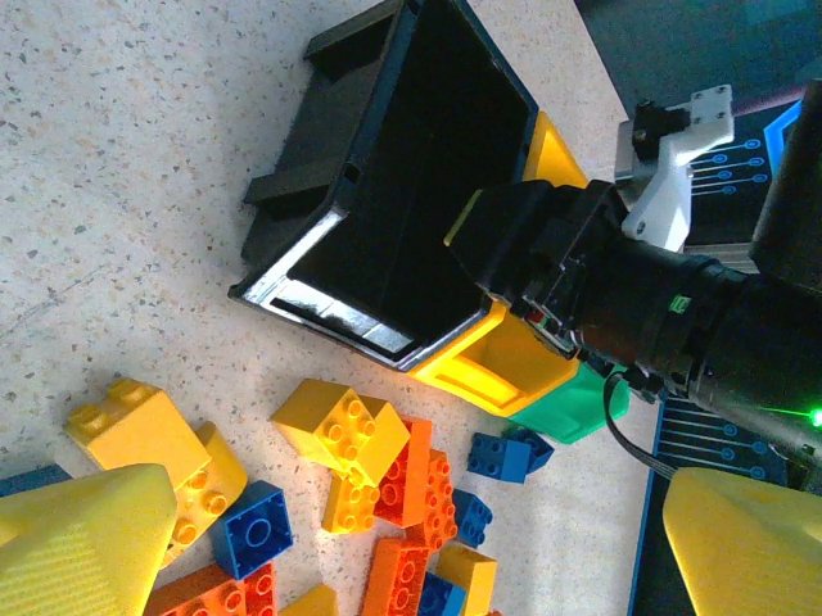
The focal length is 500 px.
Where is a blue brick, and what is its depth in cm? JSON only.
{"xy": [497, 458], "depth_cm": 38.6}
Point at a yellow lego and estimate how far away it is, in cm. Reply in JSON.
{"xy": [469, 570], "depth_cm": 35.9}
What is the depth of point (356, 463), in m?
0.270
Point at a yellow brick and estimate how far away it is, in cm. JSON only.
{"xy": [135, 426], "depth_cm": 18.6}
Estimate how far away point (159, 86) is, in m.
0.219
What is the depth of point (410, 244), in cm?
32.5
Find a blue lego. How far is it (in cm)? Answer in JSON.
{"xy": [252, 531], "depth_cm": 24.1}
